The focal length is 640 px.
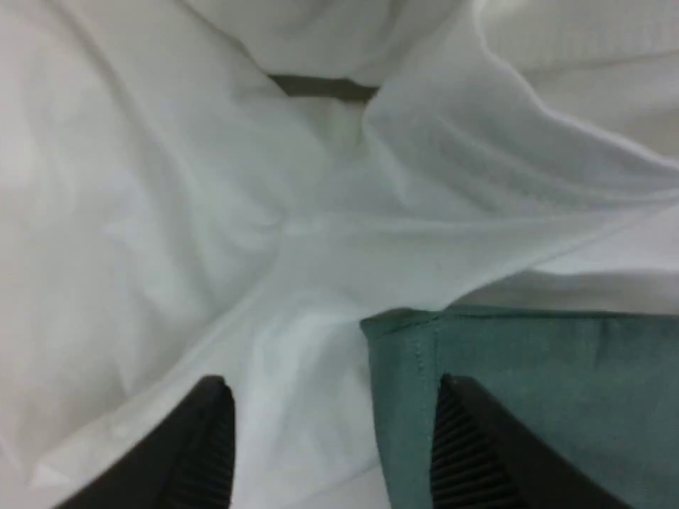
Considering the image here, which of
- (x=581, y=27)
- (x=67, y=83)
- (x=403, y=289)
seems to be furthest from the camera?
(x=67, y=83)

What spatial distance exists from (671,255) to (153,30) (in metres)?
0.14

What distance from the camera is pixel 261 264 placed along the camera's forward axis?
0.18 meters

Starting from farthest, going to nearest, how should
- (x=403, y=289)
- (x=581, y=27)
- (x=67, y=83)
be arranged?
(x=67, y=83) → (x=403, y=289) → (x=581, y=27)

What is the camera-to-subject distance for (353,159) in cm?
14.4

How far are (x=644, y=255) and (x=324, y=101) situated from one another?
0.09m

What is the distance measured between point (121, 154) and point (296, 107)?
6.0cm

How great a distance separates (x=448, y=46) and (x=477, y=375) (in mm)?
88

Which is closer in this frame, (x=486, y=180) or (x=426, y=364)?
(x=486, y=180)

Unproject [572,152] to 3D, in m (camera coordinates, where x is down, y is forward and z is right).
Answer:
(-0.018, 0.118, 0.042)

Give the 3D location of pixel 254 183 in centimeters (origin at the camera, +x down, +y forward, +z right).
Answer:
(-1.9, 17.0, -2.3)

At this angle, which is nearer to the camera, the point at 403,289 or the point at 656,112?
the point at 656,112

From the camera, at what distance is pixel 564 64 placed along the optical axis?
11.9 cm

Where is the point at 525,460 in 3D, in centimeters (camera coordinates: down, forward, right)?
(2.8, 8.6, 2.5)

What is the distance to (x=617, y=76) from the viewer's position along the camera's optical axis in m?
0.12

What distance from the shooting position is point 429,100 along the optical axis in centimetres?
12.8

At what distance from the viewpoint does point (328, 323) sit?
158mm

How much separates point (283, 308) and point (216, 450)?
0.200ft

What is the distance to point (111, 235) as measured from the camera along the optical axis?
0.20 meters

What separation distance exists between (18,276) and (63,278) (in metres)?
0.02

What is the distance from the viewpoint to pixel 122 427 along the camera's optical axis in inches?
7.30

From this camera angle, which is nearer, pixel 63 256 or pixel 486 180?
pixel 486 180

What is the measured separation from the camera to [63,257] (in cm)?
20.4
